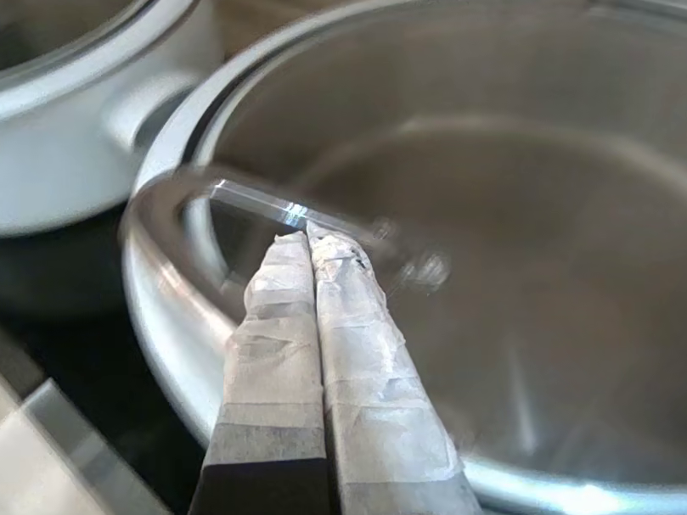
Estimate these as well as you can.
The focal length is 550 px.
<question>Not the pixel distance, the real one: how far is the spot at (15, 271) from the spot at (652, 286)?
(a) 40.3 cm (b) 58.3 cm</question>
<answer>a</answer>
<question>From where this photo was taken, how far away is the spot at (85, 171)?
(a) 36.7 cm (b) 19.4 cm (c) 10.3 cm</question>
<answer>a</answer>
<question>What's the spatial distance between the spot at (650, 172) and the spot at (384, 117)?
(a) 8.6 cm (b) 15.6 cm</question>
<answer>b</answer>
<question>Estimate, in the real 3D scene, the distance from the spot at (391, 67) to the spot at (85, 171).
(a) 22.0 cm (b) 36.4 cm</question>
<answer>a</answer>
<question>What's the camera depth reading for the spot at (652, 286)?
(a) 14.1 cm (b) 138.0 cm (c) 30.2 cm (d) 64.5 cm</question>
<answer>c</answer>
